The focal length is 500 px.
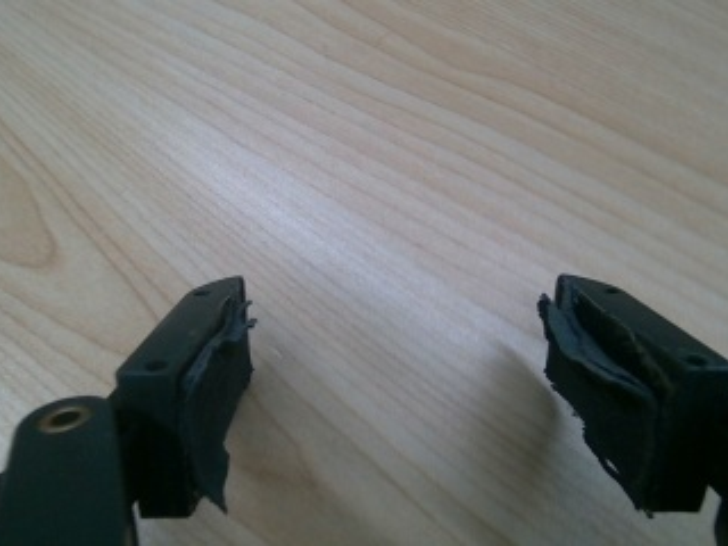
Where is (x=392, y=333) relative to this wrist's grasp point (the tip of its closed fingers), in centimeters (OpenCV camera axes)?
(-0.1, 0.7, 0.1)

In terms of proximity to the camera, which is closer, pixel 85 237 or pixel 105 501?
pixel 105 501

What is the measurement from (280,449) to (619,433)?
6.2 centimetres

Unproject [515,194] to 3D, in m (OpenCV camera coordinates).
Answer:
(0.041, -0.021, 0.135)

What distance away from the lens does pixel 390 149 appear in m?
0.140

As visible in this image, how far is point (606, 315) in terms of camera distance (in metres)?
0.078

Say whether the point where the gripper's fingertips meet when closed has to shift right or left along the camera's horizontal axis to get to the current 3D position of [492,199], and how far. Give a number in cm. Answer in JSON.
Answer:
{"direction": "right", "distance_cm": 2.7}

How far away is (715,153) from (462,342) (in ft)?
0.337

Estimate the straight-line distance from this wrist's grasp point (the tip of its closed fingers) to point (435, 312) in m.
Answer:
0.010

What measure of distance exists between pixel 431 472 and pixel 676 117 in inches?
5.25

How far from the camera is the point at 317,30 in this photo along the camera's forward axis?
0.535ft

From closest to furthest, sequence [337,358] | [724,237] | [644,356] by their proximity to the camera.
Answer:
[644,356] → [337,358] → [724,237]

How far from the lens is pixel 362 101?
0.148 metres

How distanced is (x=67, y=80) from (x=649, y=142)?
17.4 cm

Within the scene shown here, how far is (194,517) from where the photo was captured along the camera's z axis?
90 mm

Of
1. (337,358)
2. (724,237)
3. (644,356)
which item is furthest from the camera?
(724,237)

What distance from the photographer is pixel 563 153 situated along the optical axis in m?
0.143

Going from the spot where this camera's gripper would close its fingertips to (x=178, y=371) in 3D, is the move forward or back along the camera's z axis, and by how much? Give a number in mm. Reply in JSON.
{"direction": "back", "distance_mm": 49}

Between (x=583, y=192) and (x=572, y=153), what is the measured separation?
0.046 feet

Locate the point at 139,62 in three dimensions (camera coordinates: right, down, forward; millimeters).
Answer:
(-69, -65, 150)

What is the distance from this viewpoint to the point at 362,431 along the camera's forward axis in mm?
102

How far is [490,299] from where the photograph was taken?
119 millimetres

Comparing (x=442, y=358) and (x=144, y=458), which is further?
(x=442, y=358)

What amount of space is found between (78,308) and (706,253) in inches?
6.14

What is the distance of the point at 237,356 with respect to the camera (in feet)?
0.270

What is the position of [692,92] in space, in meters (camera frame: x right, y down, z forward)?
(0.106, -0.059, 0.160)

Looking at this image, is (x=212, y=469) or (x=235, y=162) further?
(x=235, y=162)
